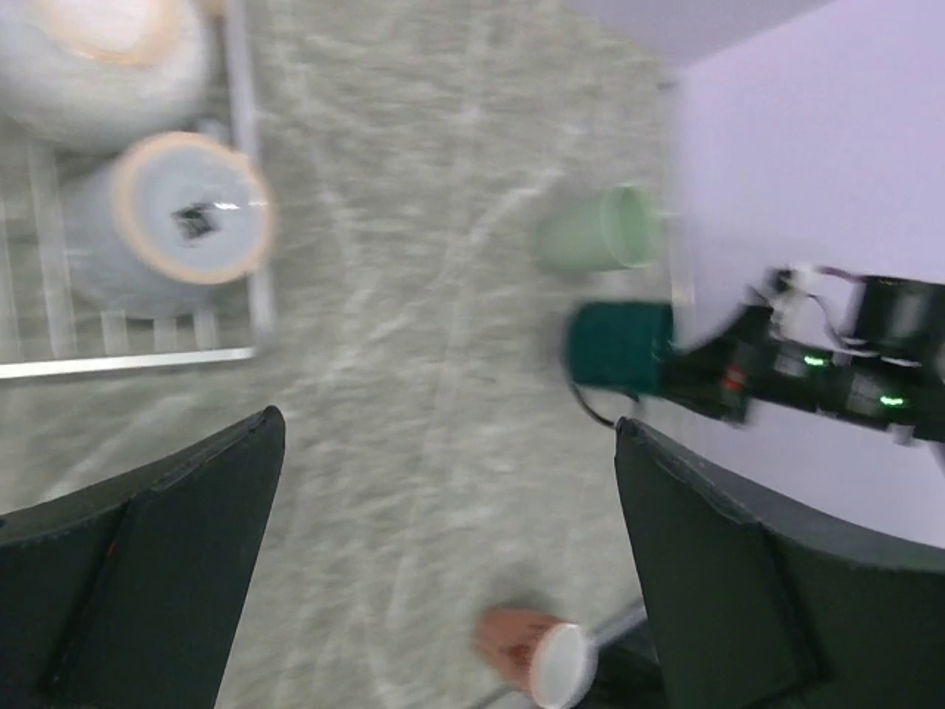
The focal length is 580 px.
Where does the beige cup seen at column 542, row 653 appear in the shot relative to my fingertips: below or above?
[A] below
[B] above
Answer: A
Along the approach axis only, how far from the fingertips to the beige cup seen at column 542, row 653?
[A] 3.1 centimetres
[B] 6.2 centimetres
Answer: A
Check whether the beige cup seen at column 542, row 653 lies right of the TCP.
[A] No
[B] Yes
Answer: B
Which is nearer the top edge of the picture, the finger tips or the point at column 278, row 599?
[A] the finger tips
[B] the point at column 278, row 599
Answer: A
